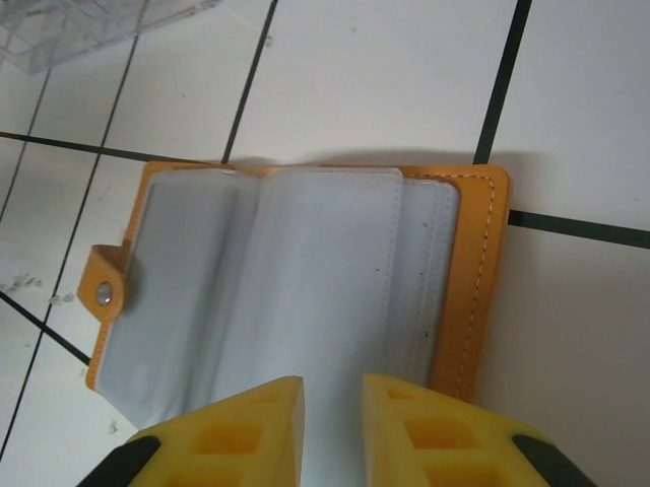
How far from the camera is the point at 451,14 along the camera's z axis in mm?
122

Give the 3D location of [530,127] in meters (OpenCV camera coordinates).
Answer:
(0.054, -0.032, 0.104)

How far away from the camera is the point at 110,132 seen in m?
0.21

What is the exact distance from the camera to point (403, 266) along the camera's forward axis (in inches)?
3.93

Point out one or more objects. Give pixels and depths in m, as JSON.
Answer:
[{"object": "card holder", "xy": [306, 275], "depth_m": 0.114}]

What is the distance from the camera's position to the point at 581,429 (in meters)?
0.09

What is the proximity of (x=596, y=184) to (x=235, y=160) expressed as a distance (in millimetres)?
121

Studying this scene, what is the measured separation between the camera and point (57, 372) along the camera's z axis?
19.8 cm

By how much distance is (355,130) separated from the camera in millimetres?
133

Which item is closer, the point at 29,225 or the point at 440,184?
the point at 440,184

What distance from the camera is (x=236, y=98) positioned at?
0.17 m

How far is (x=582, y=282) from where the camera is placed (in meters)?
0.09

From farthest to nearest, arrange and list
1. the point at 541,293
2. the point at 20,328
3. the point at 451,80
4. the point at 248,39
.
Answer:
the point at 20,328
the point at 248,39
the point at 451,80
the point at 541,293

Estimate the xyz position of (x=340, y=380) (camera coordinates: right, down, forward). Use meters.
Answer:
(0.004, 0.034, 0.103)

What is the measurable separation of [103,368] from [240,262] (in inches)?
3.19

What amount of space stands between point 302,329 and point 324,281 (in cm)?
1.5

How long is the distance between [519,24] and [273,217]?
0.09 metres
